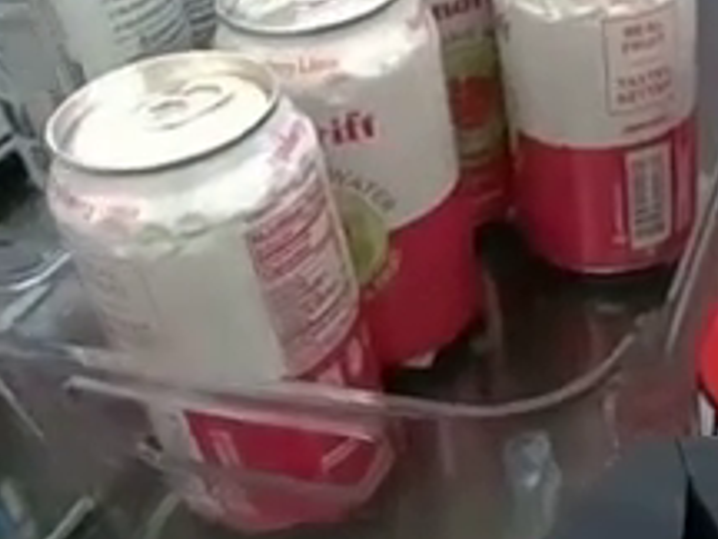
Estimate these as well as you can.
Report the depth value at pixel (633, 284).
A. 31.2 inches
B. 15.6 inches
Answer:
B
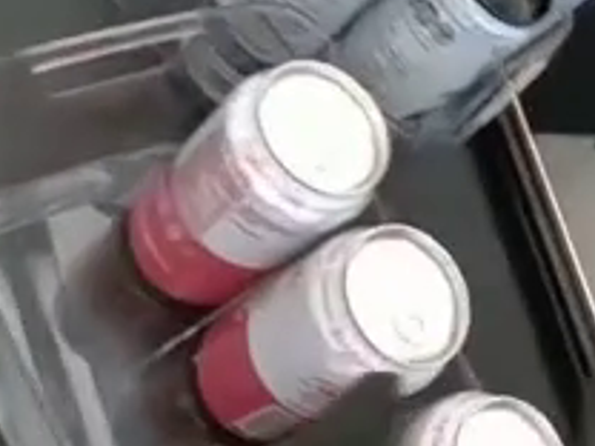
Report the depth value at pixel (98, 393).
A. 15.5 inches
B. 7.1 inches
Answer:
A
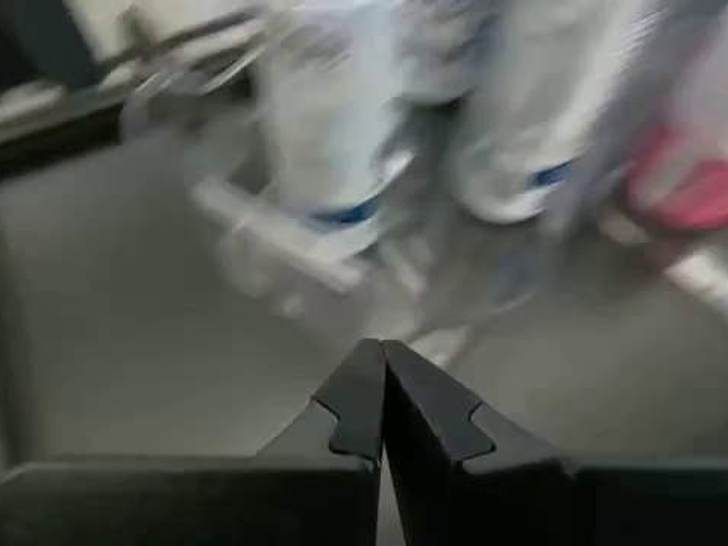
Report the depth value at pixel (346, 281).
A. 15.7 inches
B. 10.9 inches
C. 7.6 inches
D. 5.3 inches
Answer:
B
